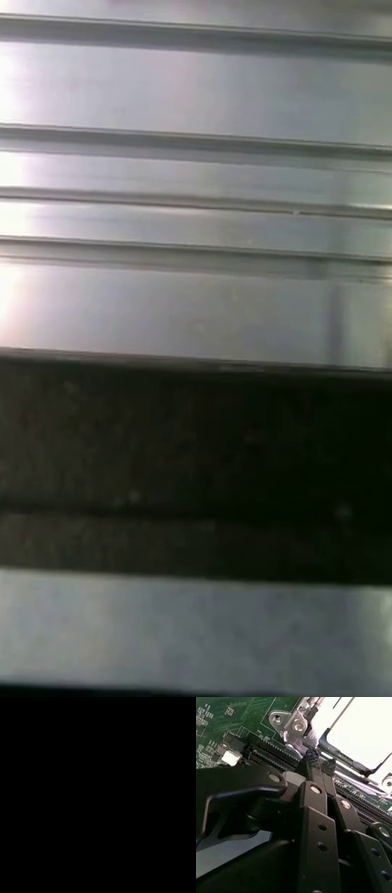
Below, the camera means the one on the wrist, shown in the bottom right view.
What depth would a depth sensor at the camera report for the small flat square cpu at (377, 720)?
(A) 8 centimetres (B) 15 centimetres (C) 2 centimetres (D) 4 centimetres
B
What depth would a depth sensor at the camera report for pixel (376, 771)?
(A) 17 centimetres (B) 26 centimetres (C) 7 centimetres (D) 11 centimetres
A
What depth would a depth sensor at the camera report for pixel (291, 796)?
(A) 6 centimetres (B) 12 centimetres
B
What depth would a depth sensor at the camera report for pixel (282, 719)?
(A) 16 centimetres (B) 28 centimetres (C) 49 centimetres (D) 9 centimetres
A
